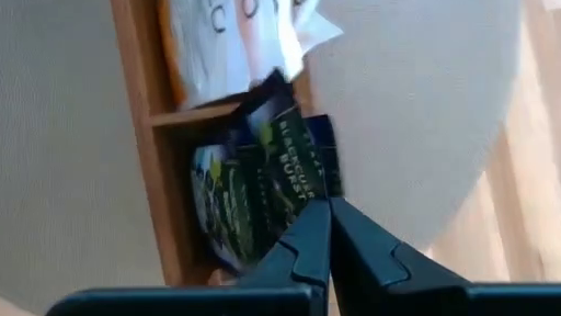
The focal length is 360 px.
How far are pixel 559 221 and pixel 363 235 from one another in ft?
0.643

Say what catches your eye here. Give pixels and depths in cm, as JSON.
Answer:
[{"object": "black tea packet", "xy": [298, 176], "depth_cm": 11.8}]

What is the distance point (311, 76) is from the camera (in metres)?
0.195

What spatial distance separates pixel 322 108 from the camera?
0.648ft

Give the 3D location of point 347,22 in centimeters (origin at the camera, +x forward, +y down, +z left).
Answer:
(19.4, -7.5, -3.8)

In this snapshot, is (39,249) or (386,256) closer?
(386,256)

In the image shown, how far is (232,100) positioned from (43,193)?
5.24 inches

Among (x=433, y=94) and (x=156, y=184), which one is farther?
(x=433, y=94)

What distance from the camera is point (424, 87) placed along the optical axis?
7.72 inches

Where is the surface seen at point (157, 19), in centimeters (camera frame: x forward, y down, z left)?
(16.4, -6.4, 5.6)

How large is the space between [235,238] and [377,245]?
0.075 m

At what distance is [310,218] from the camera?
87mm

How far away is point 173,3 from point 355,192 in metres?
0.132

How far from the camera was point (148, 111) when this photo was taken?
149 millimetres

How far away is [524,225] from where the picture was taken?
203 mm

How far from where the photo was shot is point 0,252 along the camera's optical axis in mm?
202

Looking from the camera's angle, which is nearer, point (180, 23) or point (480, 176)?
point (180, 23)

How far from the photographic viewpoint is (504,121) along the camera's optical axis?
0.198m
